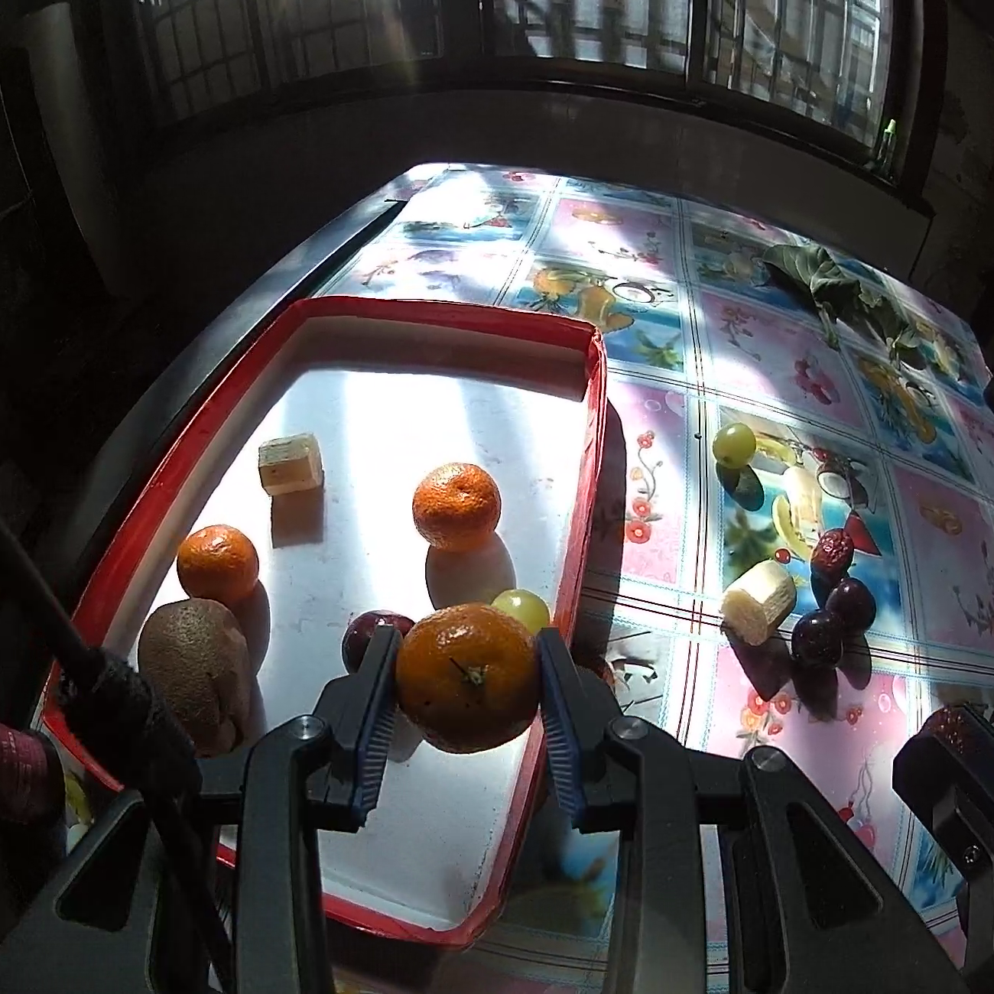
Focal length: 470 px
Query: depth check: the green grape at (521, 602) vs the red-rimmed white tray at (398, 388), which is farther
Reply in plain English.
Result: Out of the green grape at (521, 602) and the red-rimmed white tray at (398, 388), the one further from the camera is the red-rimmed white tray.
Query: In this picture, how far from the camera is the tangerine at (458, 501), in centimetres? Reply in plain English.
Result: The tangerine at (458, 501) is at a depth of 17.8 cm.
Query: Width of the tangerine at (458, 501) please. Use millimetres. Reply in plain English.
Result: The width across the tangerine at (458, 501) works out to 34 mm.
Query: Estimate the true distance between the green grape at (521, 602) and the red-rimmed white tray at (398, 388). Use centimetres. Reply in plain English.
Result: The distance from the green grape at (521, 602) to the red-rimmed white tray at (398, 388) is 15.3 cm.
